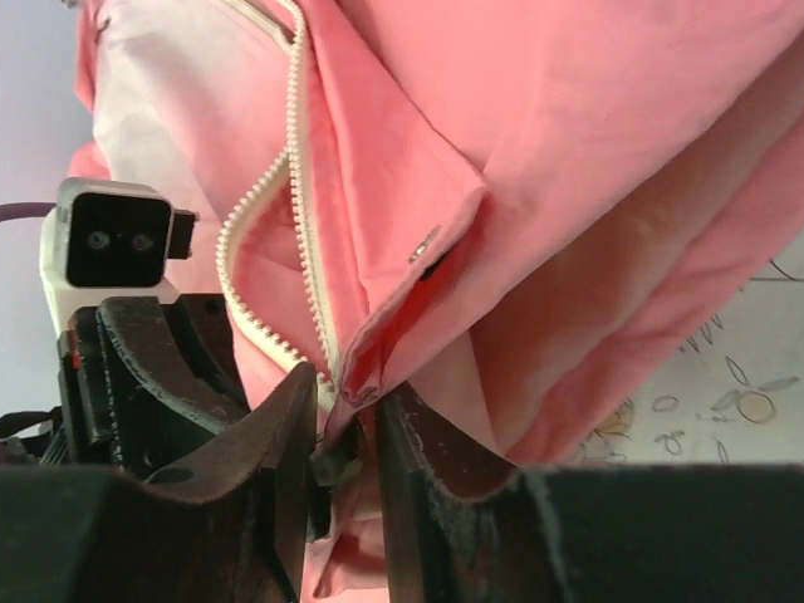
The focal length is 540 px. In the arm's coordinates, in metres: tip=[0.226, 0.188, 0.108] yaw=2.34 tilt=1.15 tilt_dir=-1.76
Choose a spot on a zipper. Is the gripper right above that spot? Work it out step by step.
Zipper: pixel (282, 352)
Spot straight below the gripper: (498, 355)
Error right in the picture ≈ -0.009 m
Error up in the picture ≈ 0.006 m
Picture right, in the arm's axes = (cos(yaw), sin(yaw)) = (cos(2.34), sin(2.34)) = (-0.696, 0.718)
Picture up, in the arm's axes = (-sin(yaw), cos(yaw)) = (-0.718, -0.696)
Move = error right × picture right + error up × picture up = -0.009 × (-0.696, 0.718) + 0.006 × (-0.718, -0.696) = (0.002, -0.011) m
Goal = tip + move = (0.226, 0.188) + (0.002, -0.011) = (0.228, 0.177) m
Distance to move = √(0.002² + (-0.011)²) = 0.011 m
Lined up (within 0.02 m)? 0.011 < 0.02, so yes
